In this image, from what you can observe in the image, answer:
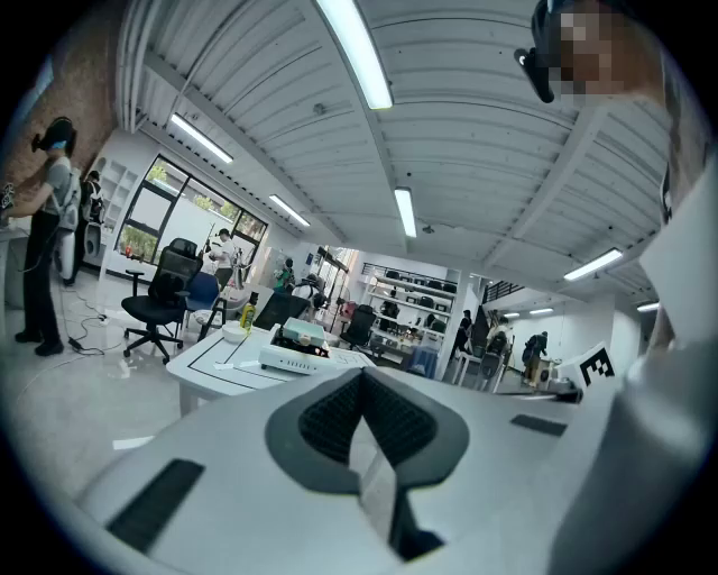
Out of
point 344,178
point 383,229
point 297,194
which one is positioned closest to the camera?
point 344,178

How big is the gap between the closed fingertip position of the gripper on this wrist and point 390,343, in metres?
2.714

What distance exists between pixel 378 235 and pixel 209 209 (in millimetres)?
4033

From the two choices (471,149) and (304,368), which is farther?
(471,149)

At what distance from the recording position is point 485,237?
2.551 m

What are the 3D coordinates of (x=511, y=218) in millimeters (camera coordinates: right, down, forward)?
(2186, -979, 1845)

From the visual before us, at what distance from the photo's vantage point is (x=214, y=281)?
179.4 centimetres

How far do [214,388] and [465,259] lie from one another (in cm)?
443.4

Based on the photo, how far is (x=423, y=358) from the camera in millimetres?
2594

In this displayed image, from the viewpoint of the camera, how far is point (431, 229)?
2448 mm

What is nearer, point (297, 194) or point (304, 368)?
point (304, 368)

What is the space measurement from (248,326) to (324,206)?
3424 millimetres

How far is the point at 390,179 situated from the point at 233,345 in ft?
7.657

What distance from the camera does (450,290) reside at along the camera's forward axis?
11.106 feet

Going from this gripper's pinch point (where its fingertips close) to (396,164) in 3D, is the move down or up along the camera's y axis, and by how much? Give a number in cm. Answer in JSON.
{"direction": "up", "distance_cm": 159.5}

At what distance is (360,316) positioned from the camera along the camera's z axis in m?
3.321

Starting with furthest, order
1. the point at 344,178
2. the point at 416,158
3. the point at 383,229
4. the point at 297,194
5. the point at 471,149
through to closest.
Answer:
the point at 383,229, the point at 297,194, the point at 344,178, the point at 416,158, the point at 471,149

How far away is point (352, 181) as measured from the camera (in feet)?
7.968

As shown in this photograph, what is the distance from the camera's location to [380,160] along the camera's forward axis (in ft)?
5.234

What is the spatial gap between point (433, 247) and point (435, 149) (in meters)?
2.497

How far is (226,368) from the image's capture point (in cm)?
37.7

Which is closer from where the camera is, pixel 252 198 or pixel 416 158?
pixel 416 158

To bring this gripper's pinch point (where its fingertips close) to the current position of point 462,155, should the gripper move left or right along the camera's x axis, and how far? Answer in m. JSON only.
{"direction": "right", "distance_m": 1.098}

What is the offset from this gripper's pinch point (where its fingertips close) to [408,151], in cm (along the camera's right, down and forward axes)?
(56.6, -159.5, 147.2)

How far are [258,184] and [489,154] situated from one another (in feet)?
13.303

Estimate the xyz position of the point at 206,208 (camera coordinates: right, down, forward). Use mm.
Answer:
(-3356, -1743, 2821)

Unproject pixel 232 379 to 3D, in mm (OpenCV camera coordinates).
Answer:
(-328, 242, 352)
